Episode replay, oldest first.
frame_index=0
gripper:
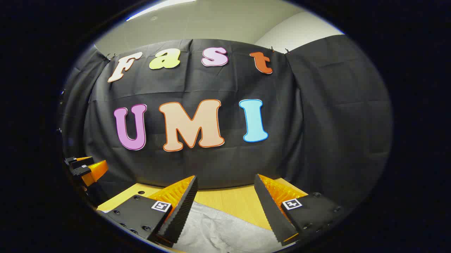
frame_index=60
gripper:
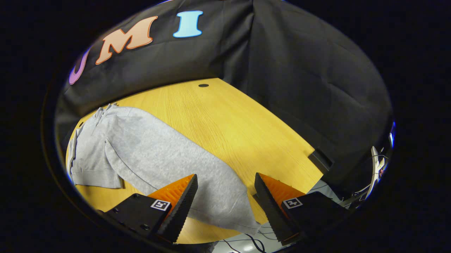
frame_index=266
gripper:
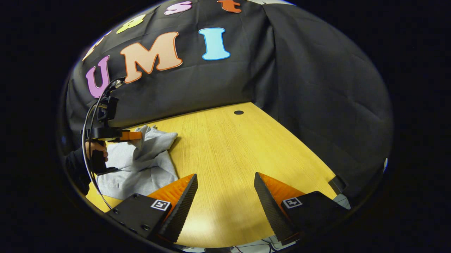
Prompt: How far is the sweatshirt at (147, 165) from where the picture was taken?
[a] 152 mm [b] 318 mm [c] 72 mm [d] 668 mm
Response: b

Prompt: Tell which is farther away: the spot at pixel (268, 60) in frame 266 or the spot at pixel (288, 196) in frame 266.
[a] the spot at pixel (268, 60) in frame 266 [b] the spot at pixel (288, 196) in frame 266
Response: a

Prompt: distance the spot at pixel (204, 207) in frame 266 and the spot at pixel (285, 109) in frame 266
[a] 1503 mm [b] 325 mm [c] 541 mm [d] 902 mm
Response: d

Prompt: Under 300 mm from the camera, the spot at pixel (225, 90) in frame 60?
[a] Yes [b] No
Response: b

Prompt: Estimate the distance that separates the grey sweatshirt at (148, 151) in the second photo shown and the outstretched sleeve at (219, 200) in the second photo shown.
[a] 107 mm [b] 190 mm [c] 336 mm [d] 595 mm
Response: b

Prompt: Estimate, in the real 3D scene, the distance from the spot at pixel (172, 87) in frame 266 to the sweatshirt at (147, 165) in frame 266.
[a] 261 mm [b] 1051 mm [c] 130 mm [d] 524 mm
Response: d

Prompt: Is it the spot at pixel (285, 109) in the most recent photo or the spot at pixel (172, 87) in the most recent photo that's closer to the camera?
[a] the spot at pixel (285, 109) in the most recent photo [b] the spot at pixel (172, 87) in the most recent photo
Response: b

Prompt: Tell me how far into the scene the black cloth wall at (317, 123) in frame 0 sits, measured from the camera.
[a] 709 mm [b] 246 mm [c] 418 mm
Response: a

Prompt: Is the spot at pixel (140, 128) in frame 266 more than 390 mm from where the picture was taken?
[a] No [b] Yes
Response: b

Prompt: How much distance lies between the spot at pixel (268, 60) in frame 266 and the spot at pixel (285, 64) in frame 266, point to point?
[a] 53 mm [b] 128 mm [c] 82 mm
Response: b

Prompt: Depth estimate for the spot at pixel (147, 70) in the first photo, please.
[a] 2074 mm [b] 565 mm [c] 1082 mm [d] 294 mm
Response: b

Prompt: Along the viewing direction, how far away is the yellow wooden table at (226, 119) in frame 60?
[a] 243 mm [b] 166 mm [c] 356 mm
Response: c

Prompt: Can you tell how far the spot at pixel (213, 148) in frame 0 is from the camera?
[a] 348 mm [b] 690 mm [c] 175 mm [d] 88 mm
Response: b

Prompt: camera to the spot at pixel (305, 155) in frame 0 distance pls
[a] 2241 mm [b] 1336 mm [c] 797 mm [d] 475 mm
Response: c

